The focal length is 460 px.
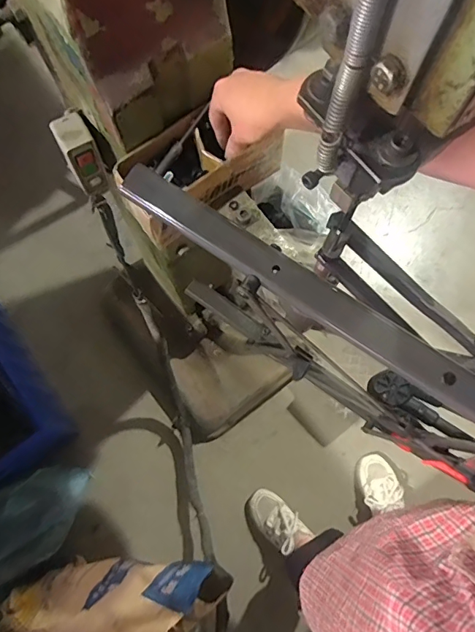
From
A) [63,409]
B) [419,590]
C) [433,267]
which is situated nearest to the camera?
[419,590]

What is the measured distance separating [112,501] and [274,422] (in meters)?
0.48

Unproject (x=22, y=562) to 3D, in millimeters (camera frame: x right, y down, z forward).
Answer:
(-534, 613, 1138)

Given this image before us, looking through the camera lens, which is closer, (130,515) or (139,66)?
(139,66)

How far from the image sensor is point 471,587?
1.344ft

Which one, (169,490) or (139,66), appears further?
(169,490)

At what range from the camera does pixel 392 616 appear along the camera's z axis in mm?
465

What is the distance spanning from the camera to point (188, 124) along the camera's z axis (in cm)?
52.2

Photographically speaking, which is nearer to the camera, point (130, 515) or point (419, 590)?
point (419, 590)

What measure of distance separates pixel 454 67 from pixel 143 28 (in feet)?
1.13

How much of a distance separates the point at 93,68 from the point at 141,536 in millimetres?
1168

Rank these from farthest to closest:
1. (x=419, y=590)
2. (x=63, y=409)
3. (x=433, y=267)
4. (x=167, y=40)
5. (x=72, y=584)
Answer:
(x=433, y=267), (x=63, y=409), (x=72, y=584), (x=419, y=590), (x=167, y=40)

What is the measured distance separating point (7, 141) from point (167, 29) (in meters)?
1.36

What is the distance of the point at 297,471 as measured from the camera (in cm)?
126.1

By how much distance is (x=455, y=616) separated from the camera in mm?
419

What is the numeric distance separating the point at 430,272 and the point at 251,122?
3.546 feet

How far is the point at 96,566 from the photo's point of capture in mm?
1057

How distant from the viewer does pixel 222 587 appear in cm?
90.9

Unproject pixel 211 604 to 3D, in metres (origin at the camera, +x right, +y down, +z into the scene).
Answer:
(-0.052, 0.583, 0.925)

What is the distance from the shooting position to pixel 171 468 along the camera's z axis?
4.167 ft

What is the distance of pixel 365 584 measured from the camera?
0.56m

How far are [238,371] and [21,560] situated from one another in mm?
716

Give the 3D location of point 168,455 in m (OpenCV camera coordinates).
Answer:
(-0.192, 0.389, 1.275)
